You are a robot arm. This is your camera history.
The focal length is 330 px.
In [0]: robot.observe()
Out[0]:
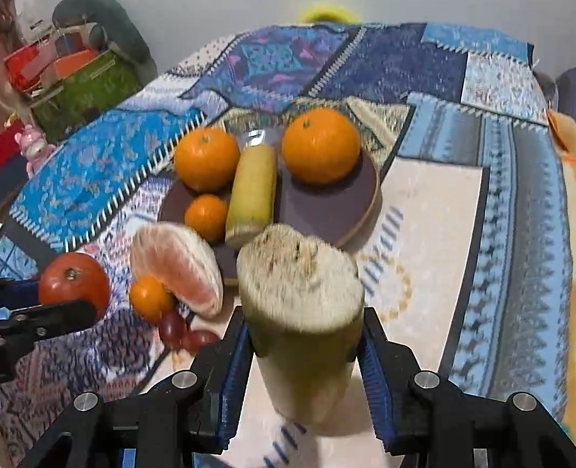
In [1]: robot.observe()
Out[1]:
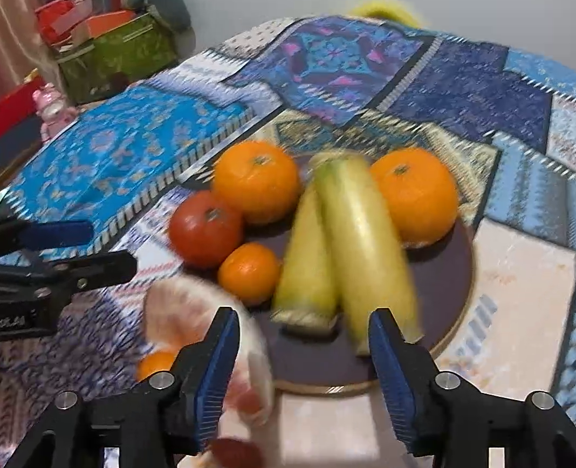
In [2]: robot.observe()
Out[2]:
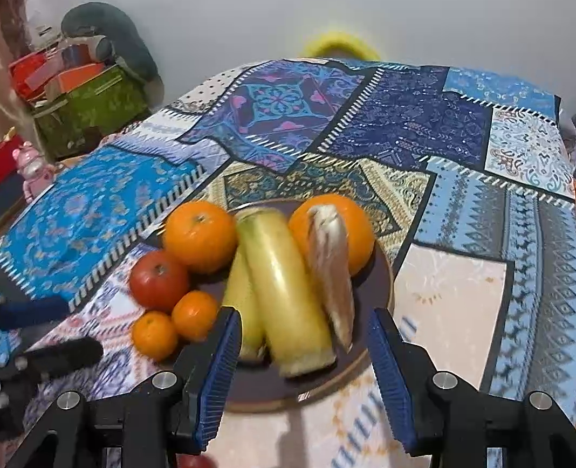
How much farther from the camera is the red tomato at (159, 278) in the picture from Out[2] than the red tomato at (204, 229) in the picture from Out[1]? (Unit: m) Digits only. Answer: 0.034
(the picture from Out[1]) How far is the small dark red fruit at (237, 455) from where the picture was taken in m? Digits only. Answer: 0.134
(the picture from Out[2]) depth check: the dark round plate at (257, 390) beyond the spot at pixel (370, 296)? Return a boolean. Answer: false
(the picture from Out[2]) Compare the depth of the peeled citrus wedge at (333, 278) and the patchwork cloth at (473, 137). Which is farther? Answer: patchwork cloth
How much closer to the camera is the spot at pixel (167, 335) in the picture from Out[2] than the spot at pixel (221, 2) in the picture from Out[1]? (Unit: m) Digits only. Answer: 0.976
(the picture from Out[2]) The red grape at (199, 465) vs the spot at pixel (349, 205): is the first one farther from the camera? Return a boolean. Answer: false
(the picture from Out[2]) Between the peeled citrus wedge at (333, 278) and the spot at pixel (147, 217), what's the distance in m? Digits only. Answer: 0.250
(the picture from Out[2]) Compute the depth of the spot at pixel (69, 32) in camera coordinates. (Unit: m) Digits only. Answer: 1.182
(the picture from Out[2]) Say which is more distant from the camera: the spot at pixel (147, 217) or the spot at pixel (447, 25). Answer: spot at pixel (447, 25)
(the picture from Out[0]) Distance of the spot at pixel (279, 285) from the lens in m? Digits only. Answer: 0.093
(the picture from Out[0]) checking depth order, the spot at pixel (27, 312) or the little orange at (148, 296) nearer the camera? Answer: spot at pixel (27, 312)
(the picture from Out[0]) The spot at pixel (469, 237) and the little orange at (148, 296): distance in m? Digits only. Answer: 0.236
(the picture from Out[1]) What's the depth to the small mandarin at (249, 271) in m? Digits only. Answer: 0.189
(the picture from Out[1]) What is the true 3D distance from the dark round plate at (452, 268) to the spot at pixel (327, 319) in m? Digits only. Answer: 0.089
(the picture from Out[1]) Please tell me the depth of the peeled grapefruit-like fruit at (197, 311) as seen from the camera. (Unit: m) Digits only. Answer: 0.160
